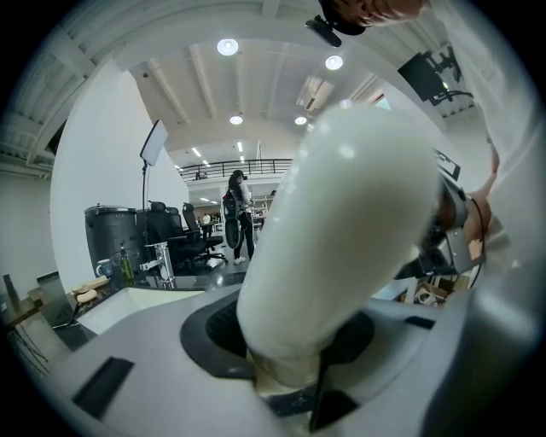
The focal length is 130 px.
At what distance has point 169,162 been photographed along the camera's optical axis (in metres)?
2.893

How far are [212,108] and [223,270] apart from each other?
7.062 metres

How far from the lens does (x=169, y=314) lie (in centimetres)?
26.6

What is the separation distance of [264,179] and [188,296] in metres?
6.412

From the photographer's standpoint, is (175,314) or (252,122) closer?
(175,314)

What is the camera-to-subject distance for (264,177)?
6314 mm

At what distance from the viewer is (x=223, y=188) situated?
6152 millimetres

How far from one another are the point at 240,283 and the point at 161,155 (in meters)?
3.879

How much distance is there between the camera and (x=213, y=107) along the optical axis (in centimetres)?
470.0

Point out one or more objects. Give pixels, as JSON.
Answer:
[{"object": "person", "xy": [238, 213]}]

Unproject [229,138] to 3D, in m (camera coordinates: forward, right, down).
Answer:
(6.112, -2.476, -4.386)

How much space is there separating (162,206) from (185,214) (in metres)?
0.424

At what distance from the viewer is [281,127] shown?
6.212 meters

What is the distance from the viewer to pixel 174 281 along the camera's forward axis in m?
0.464

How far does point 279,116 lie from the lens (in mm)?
5532

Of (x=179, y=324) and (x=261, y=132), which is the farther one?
(x=261, y=132)

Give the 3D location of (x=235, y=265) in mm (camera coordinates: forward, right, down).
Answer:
(2157, -703, 810)

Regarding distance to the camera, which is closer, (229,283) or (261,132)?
(229,283)
